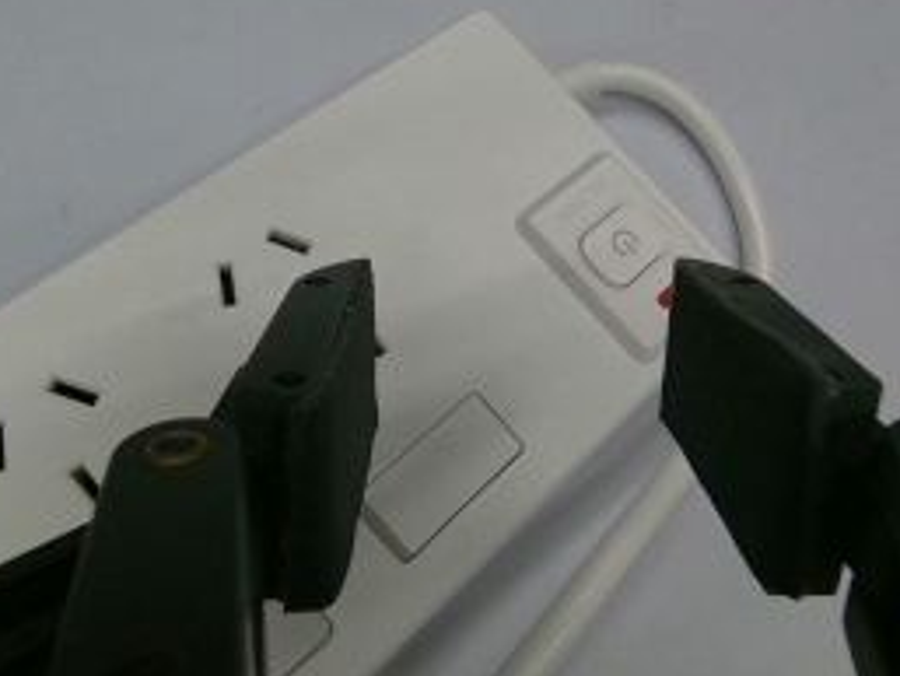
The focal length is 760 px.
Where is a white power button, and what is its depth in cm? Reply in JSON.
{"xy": [625, 243], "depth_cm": 15.0}
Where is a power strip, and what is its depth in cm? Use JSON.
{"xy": [453, 176], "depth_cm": 15.0}
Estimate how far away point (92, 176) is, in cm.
16.0
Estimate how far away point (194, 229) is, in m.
0.136
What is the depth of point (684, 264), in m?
0.105
